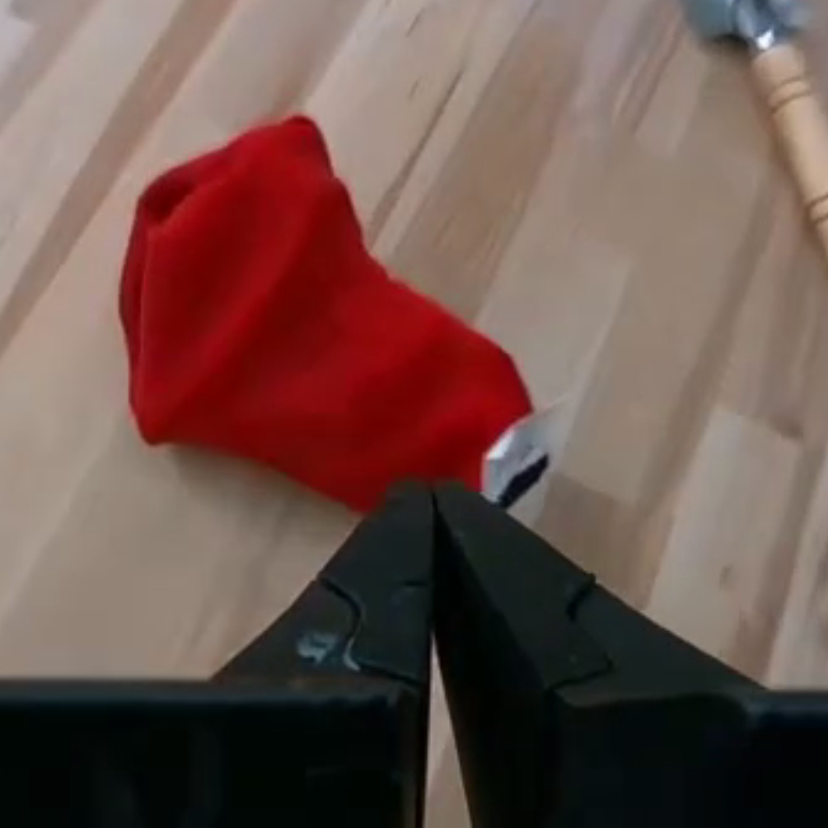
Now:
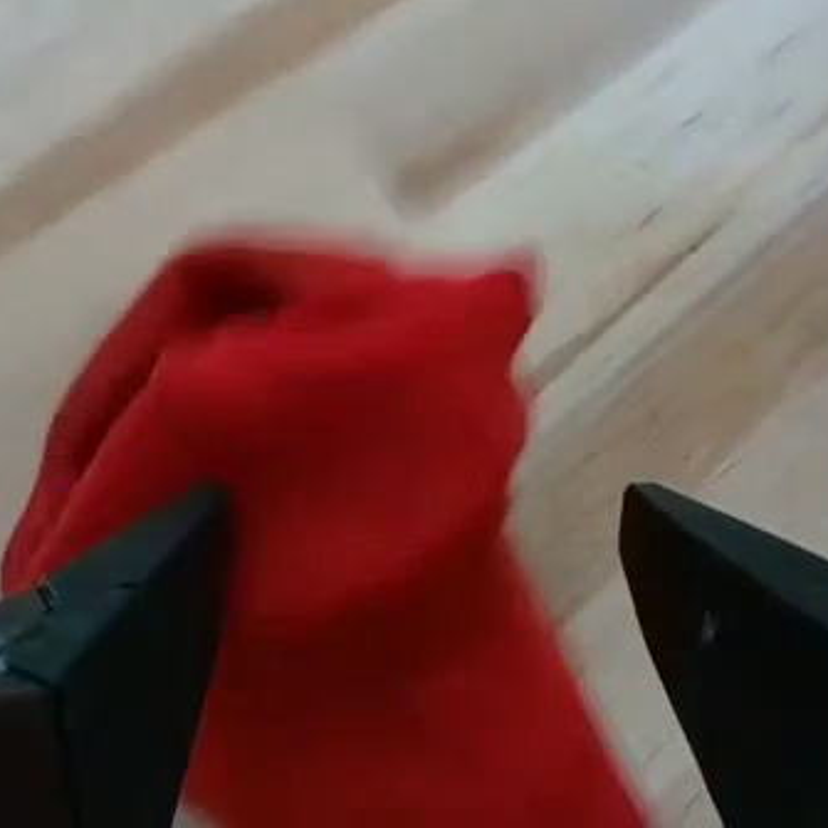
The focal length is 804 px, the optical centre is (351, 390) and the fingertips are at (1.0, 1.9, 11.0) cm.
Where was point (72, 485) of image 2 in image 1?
[138, 331]
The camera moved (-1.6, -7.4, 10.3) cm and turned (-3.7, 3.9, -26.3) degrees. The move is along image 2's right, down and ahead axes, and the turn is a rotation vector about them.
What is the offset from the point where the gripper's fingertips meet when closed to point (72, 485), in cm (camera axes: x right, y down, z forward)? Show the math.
In image 1: (138, 331)
Lens distortion: small
Corrected for the turn = (138, 331) rotated by (3.7, -3.9, 26.3) degrees = (140, 175)
Shift in y = 175 - 485 = -310 px
Pixels from centre = 175 - 390 = -215 px
Depth = (focal length · move down - pixels from centre · move ahead) / shift = (804 · (-7.4) - (-215) · 10.3) / (-310) = (-5949.6 - (-2214.5)) / (-310) = -3735.1 / (-310) = 12.0 cm
Right of the camera = (x - centre x) · depth / focal length = (72 - 351) · 12.0 / 804 = -4.2 cm
Down from the camera = (y - centre y) · depth / focal length = (485 - 390) · 12.0 / 804 = 1.4 cm
From the fingertips = (right, down, depth) - fingertips = (-4.2, 1.4, 12.0) - (1.0, 1.9, 11.0) = (-5.2, -0.5, 1.0) cm
Would the fingertips close on that exact spot? no
